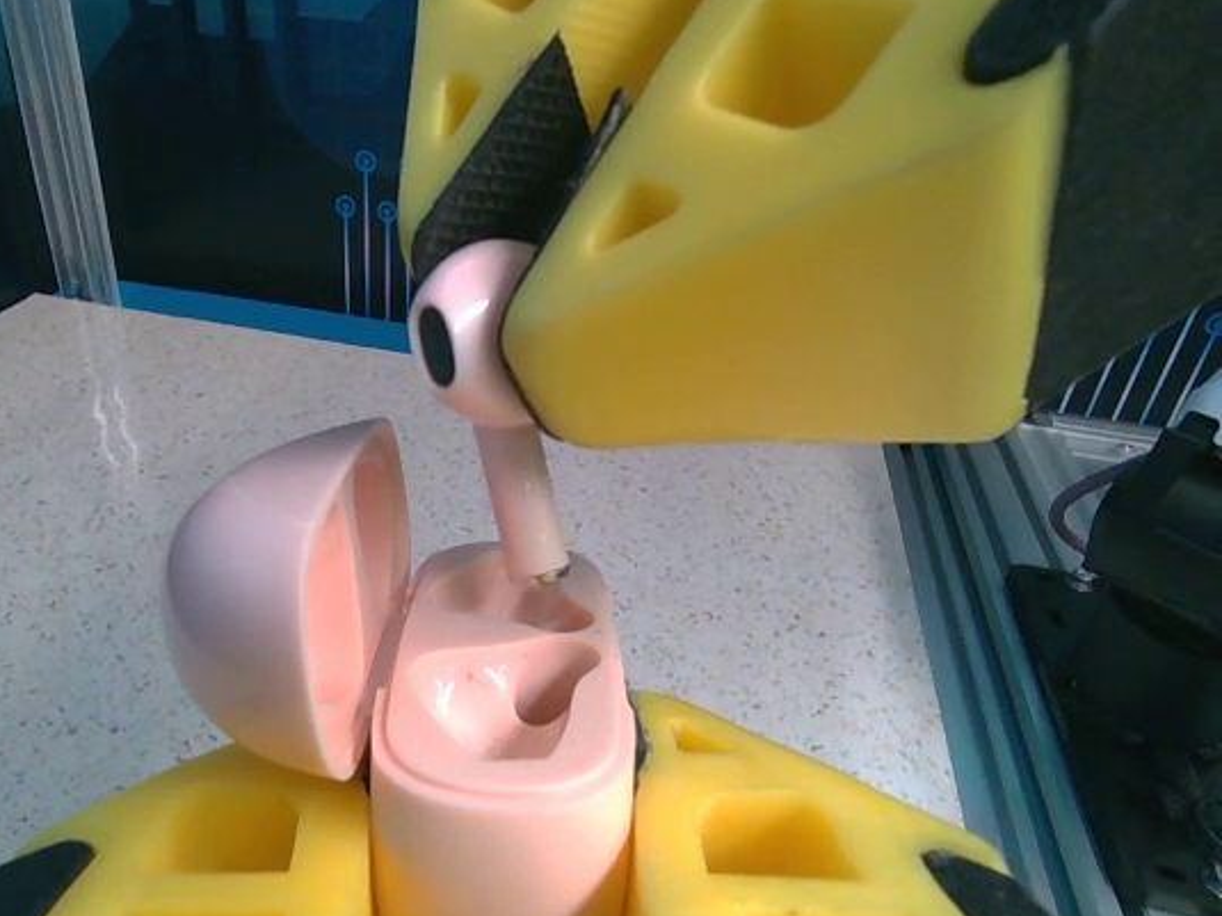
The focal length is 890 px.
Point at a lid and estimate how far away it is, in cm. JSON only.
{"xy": [291, 558], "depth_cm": 6.3}
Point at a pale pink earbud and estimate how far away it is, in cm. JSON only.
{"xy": [457, 311], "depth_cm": 6.8}
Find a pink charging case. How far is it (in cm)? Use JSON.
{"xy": [478, 679], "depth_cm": 7.3}
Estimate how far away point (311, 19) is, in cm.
67.2
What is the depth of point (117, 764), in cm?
37.0
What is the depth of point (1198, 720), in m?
0.374
